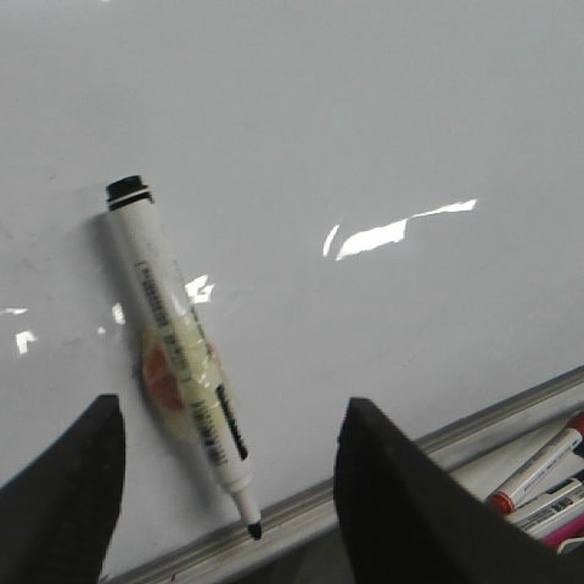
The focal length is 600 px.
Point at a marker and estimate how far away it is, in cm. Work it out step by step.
Position in the image: (133, 215)
Endpoints: (119, 182), (260, 535)
Apparent size = √((260 - 119)² + (535 - 182)²) = 380 px
Real size ≈ 13.6 cm
Distance from the camera = focal length · real size / apparent size = 600 · 13.6 / 380 = 21.5 cm
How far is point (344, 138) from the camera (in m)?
0.261
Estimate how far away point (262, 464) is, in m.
0.238
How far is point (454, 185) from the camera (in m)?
0.286
